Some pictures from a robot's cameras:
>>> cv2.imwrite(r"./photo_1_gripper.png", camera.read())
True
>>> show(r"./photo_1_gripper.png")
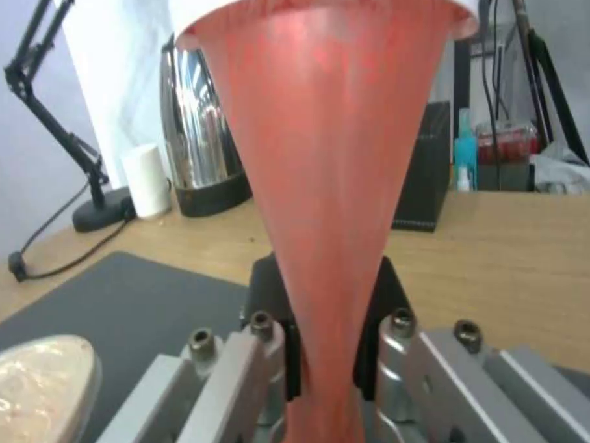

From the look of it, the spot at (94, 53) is 888 millimeters from the camera.
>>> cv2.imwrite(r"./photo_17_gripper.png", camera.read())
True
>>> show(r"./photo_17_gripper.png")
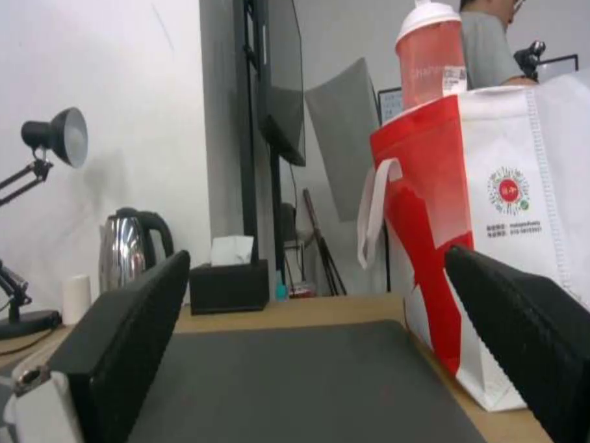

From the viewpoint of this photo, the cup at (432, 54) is 429 millimeters away.
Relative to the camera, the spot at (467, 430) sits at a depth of 331 millimeters.
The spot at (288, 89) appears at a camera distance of 1217 millimeters.
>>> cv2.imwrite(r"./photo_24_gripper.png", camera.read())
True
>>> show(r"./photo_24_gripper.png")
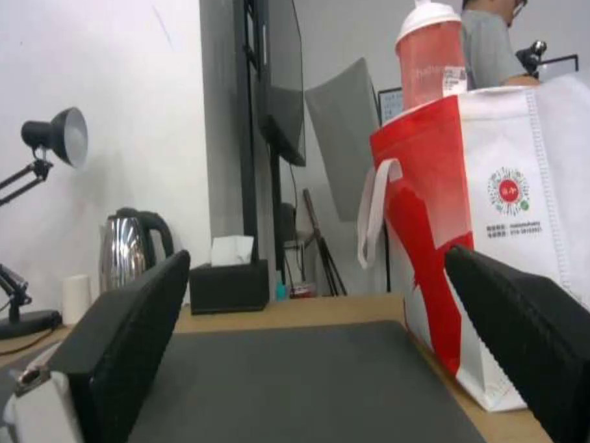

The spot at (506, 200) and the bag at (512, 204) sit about 6 millimeters from each other.
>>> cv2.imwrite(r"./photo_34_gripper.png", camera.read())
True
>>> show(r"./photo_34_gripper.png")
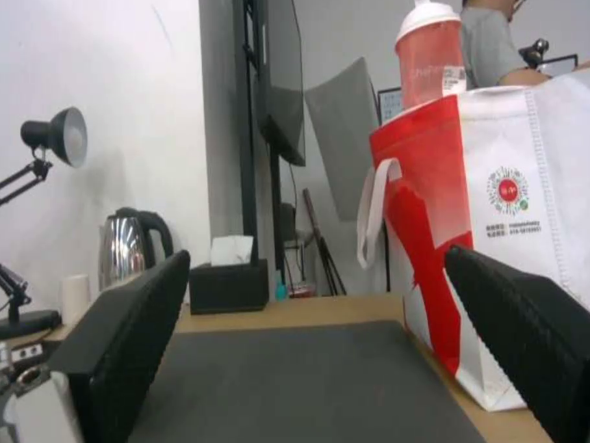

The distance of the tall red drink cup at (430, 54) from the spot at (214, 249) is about 681 millimeters.
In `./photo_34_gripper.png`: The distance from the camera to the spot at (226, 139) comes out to 1115 millimeters.
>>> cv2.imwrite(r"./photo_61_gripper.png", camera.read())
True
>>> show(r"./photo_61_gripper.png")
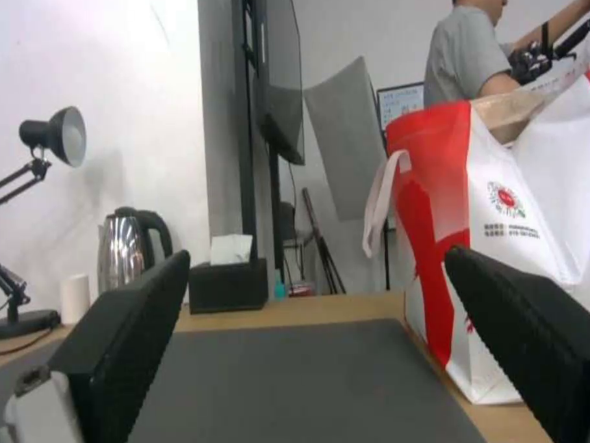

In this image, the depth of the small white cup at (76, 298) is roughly 832 millimeters.
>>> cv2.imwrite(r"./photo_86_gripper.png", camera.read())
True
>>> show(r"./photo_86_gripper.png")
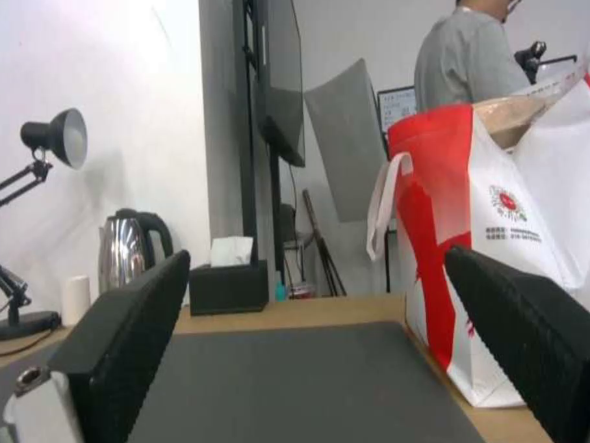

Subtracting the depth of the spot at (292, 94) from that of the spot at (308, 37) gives 1689 millimeters.
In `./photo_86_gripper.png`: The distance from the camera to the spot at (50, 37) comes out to 1031 millimeters.
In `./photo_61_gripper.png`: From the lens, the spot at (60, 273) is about 1041 millimeters away.
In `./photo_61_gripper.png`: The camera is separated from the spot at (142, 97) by 988 millimeters.
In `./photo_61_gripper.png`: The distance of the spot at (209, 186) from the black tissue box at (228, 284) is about 264 millimeters.
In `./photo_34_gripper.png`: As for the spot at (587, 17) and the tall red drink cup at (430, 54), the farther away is the spot at (587, 17).
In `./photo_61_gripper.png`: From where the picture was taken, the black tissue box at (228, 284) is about 847 millimeters away.
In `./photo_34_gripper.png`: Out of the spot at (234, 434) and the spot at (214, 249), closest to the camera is the spot at (234, 434).
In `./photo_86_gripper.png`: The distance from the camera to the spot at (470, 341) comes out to 378 millimeters.
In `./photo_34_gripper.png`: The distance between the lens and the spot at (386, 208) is 488 millimeters.
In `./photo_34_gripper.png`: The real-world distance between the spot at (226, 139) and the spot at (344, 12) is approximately 2355 millimeters.
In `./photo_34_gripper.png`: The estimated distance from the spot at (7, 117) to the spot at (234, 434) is 1226 millimeters.
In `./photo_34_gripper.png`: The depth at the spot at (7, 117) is 1059 millimeters.
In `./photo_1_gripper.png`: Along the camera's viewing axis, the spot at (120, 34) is 792 millimeters out.
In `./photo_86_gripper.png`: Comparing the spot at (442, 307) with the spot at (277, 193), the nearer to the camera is the spot at (442, 307).
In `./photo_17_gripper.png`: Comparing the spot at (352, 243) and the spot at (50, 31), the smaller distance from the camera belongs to the spot at (50, 31).
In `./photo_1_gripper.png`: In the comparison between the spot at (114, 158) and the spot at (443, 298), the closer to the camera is the spot at (443, 298).
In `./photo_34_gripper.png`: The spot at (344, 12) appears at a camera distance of 2985 millimeters.
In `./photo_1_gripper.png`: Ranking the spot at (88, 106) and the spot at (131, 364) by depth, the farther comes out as the spot at (88, 106).
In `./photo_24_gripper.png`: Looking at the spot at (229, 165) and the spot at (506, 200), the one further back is the spot at (229, 165).
